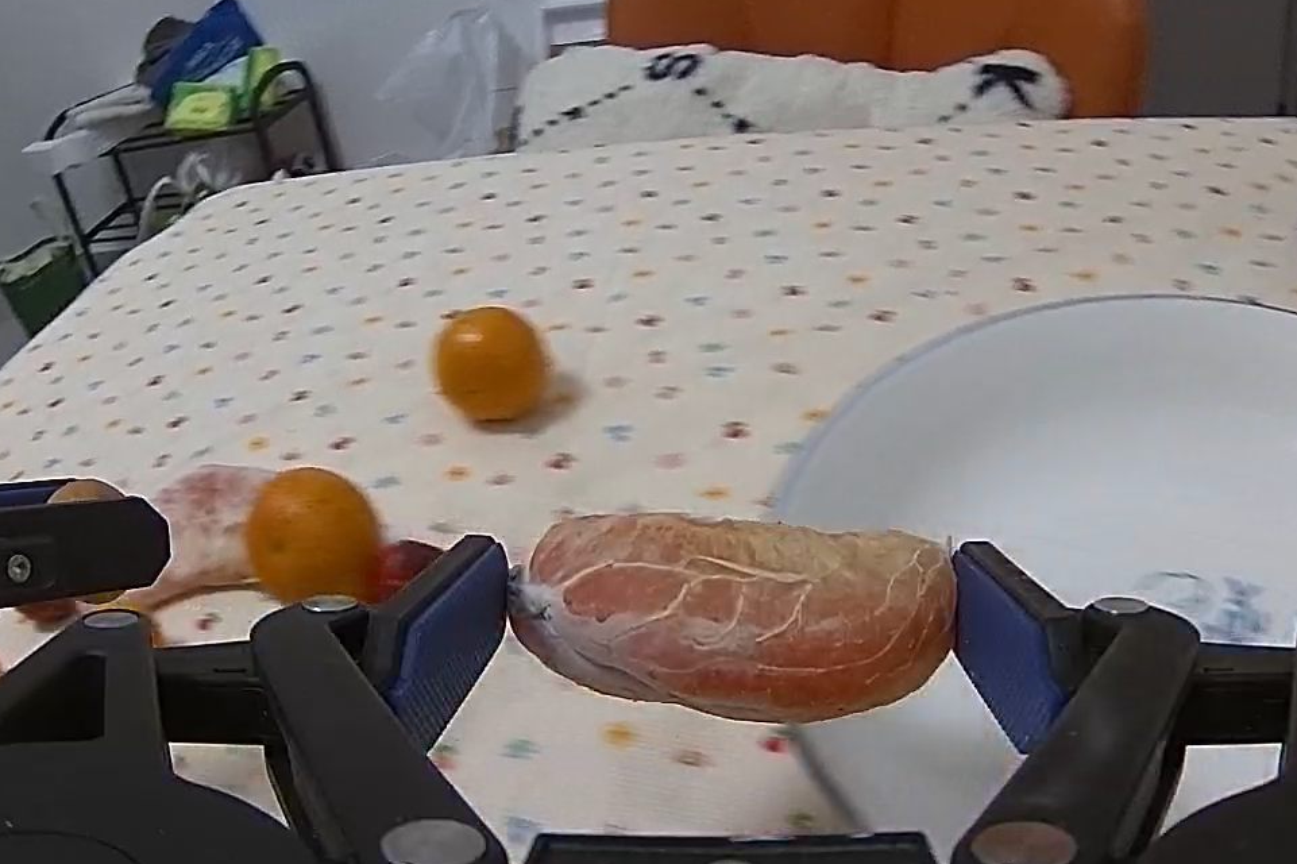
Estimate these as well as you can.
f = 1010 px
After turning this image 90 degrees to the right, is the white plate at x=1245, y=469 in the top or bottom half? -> Bottom
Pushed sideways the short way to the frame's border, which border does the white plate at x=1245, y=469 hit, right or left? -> Right
